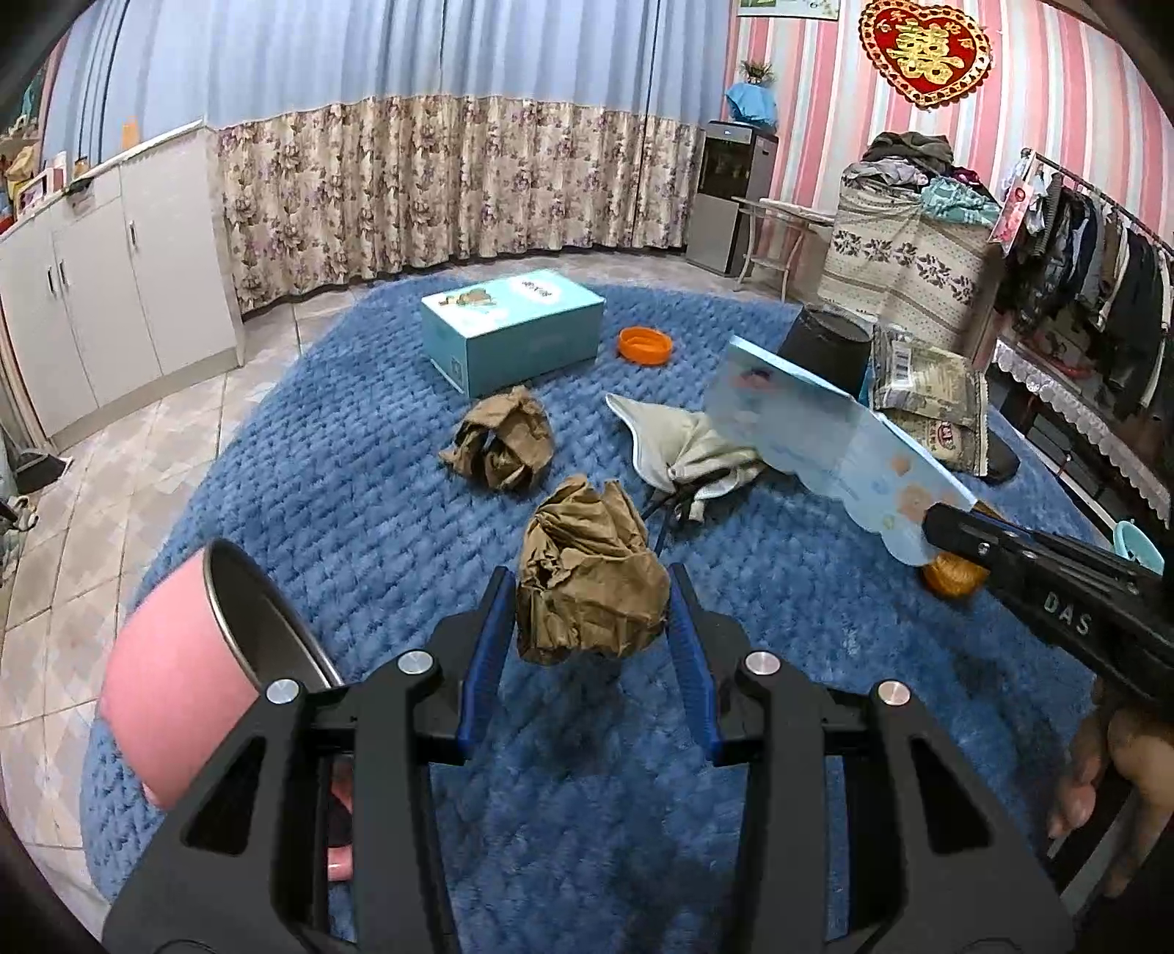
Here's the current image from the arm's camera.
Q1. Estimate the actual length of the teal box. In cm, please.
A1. 12.3

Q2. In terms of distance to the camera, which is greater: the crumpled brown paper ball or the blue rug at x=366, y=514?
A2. blue rug

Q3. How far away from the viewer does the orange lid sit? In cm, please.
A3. 32.9

